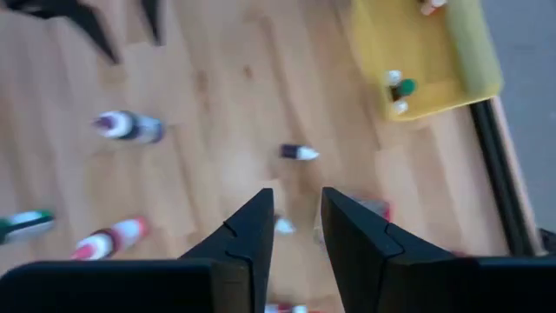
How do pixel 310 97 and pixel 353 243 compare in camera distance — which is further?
pixel 310 97

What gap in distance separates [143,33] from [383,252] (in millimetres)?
450

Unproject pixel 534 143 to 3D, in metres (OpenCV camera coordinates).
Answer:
(1.056, -0.053, 1.140)

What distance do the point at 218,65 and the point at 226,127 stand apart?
3.46 inches

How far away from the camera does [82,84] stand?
16.05 inches

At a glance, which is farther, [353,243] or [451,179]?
[451,179]

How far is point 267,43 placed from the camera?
39.4 centimetres

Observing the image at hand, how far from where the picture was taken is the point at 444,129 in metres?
0.379

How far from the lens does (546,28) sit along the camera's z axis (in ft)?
3.764

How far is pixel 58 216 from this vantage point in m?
0.407

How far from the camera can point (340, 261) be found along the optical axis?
8.8cm

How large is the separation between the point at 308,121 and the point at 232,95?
0.113 m

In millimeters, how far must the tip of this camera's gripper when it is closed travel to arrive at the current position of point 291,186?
282

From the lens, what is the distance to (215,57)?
398mm

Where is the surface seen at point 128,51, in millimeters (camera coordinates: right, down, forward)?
(-213, -152, 405)

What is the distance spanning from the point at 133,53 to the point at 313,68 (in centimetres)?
25.9

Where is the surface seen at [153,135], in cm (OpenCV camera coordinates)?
(-16.2, -2.9, 37.2)

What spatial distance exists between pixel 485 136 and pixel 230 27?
1.219 ft

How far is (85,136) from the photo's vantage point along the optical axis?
40.6 cm

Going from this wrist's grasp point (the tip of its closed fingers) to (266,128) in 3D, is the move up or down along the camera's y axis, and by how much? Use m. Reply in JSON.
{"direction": "up", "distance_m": 0.058}

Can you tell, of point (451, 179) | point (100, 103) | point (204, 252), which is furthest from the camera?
point (100, 103)

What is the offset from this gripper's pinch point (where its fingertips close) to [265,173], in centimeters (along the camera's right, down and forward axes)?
(-2.5, 0.4, 28.3)

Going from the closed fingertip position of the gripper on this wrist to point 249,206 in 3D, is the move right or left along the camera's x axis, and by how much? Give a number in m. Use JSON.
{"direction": "left", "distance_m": 0.018}

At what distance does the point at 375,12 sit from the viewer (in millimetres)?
385

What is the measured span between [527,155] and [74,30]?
4.989ft

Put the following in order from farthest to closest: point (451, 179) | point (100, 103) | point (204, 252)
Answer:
point (100, 103)
point (451, 179)
point (204, 252)

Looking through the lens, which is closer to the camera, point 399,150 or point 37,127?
point 399,150
